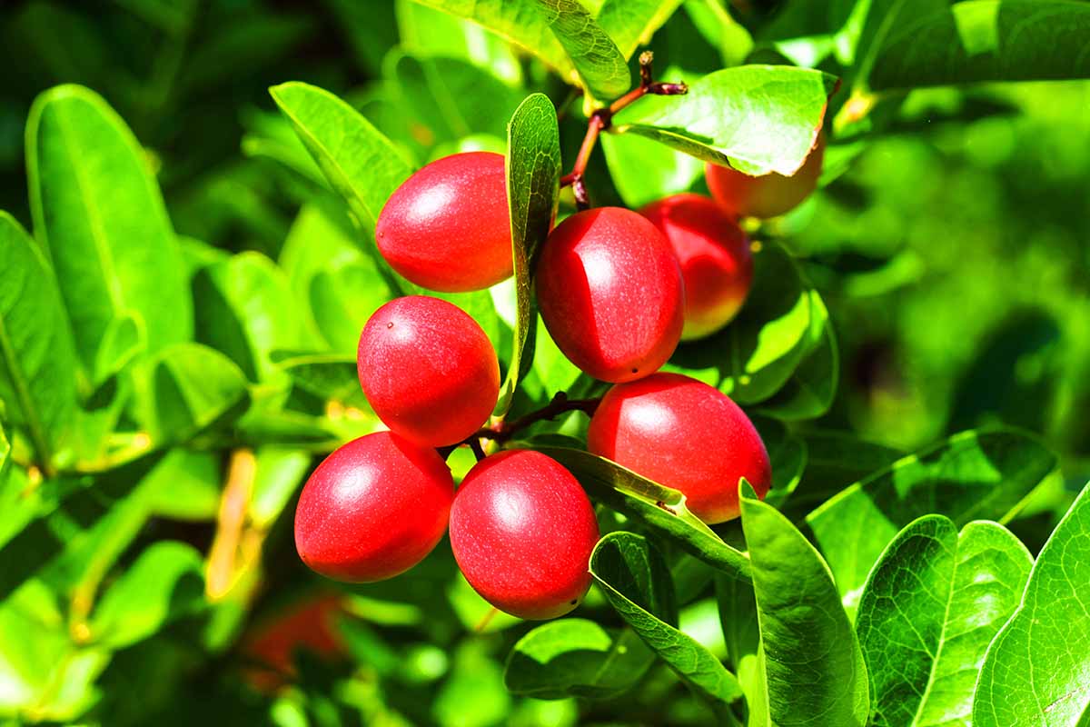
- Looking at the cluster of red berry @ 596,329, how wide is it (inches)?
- 2.1 inches
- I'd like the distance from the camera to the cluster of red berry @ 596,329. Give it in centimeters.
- 19.9 centimeters
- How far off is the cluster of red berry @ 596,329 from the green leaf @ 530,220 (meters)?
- 0.015 meters
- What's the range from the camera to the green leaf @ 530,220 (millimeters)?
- 198 millimeters
